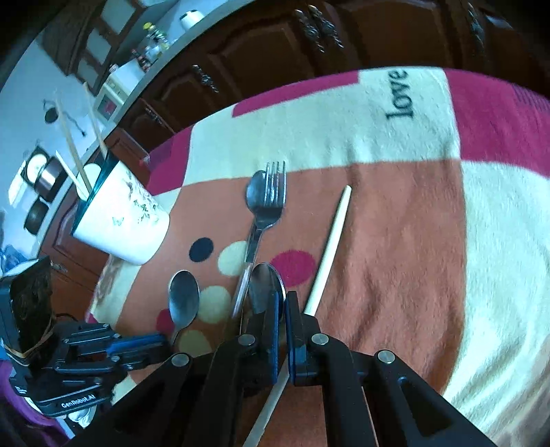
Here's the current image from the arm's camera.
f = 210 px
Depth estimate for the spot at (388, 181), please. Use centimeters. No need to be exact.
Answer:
13 centimeters
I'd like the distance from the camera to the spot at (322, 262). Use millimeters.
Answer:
132 millimeters
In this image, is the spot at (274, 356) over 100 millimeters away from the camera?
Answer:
no
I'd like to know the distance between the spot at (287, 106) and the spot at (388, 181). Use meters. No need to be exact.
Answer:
0.13 meters
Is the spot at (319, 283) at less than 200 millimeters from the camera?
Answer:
yes
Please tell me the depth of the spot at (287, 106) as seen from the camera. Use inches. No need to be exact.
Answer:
7 inches
